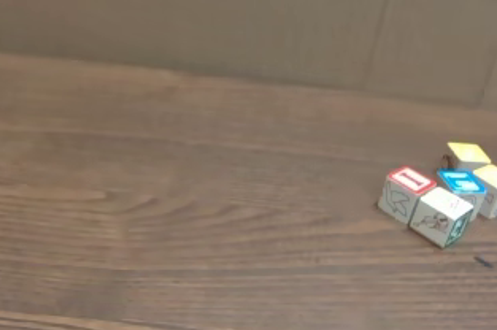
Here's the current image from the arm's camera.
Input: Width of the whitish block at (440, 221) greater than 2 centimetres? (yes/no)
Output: yes
